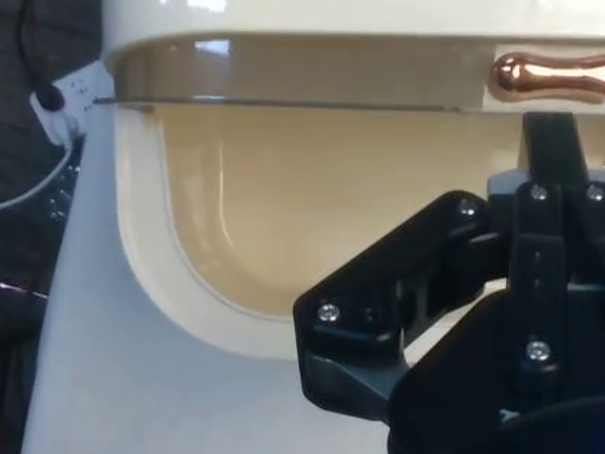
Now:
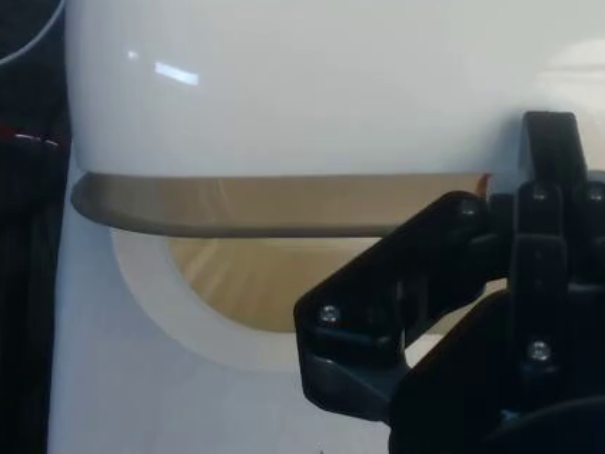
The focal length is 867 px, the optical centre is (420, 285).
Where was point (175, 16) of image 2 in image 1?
out of view
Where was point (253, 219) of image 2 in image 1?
[277, 82]
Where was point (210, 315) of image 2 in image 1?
[210, 290]
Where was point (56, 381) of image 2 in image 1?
[28, 431]
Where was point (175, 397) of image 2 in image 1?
[152, 450]
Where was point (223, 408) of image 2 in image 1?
out of view
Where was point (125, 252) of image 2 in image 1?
[129, 220]
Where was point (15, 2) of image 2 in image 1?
[19, 159]
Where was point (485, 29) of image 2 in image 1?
out of view
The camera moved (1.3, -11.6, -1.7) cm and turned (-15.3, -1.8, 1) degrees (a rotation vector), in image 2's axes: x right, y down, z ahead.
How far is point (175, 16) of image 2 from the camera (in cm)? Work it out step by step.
In image 1: out of view, so can't triangulate
Depth ≈ 24.6 cm
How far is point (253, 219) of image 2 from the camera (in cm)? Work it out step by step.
In image 1: (277, 82)
Lens distortion: small
Corrected for the turn = (277, 82) rotated by (15.3, 1.8, -1) degrees = (285, -181)
Parallax in y = -181 − 219 = -400 px
Pixels from centre = -181 − 285 = -466 px
Depth = (focal length × move down − pixels from centre × move ahead) ÷ parallax = (867 × (-11.6) − (-466) × (-1.7)) ÷ (-400) = (-10057.2 − 792.2) ÷ (-400) = -10849.4 ÷ (-400) = 27.1 cm
